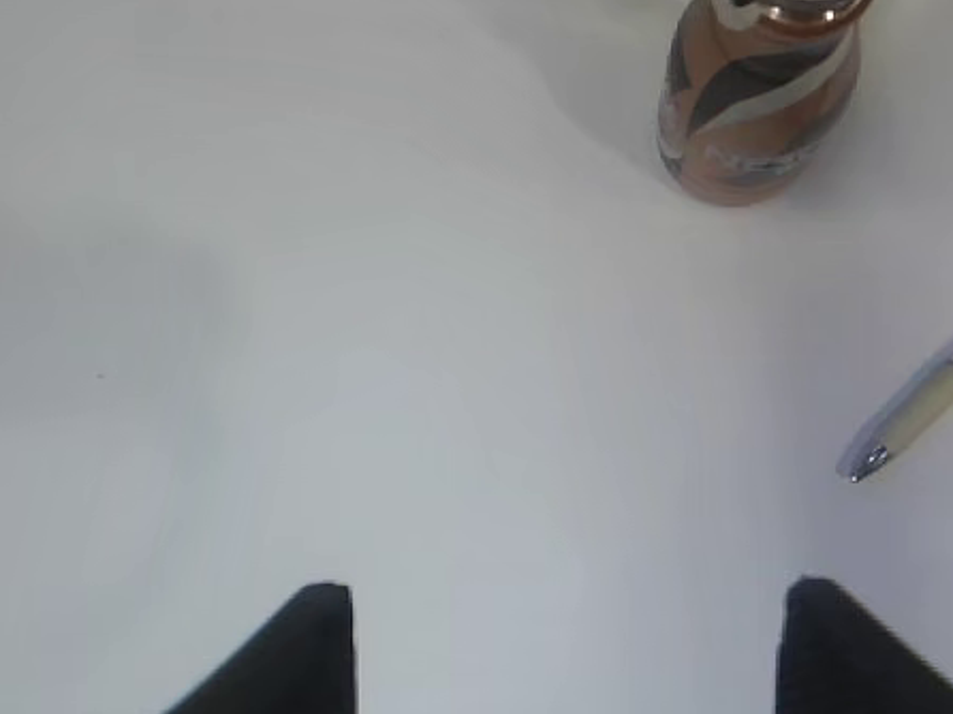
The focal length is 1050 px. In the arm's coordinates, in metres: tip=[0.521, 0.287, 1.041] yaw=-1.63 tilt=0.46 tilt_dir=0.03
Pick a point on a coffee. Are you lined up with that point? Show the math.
Coffee: pixel (770, 50)
Spot straight below the gripper: (586, 532)
Error right in the picture: about 0.046 m
Error up in the picture: about 0.129 m
Picture right, in the arm's axes = (cos(yaw), sin(yaw)) = (cos(-1.63), sin(-1.63)) = (-0.059, -0.998)
Picture up, in the arm's axes = (-sin(yaw), cos(yaw)) = (0.998, -0.059)
Move = error right * picture right + error up * picture up = 0.046 * (-0.059, -0.998) + 0.129 * (0.998, -0.059) = (0.126, -0.054) m
Goal = tip + move = (0.521, 0.287) + (0.126, -0.054) = (0.647, 0.233) m
Length of the move = sqrt(0.126^2 + (-0.054)^2) = 0.137 m
Lined up (within 0.02 m)? 0.137 >= 0.02, so no
